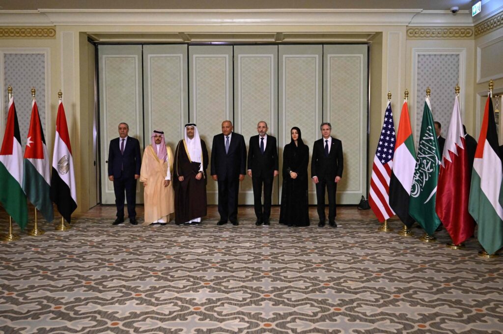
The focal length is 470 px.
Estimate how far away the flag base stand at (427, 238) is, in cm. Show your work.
Opposite edges: (420, 236), (435, 241)
True span ≈ 20.1 cm
Span in the image = √((435 - 420)² + (241 - 236)²) = 16 px
Depth = focal length · true span / span in the image = 470 · 20.1 / 16 = 590.4 cm
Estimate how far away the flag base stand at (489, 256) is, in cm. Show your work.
Opposite edges: (477, 253), (499, 255)
True span ≈ 25.2 cm
Span in the image = √((499 - 477)² + (255 - 253)²) = 22 px
Depth = focal length · true span / span in the image = 470 · 25.2 / 22 = 538.4 cm
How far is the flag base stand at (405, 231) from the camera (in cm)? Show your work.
Opposite edges: (401, 229), (412, 236)
True span ≈ 17.8 cm
Span in the image = √((412 - 401)² + (236 - 229)²) = 13 px
Depth = focal length · true span / span in the image = 470 · 17.8 / 13 = 643.5 cm
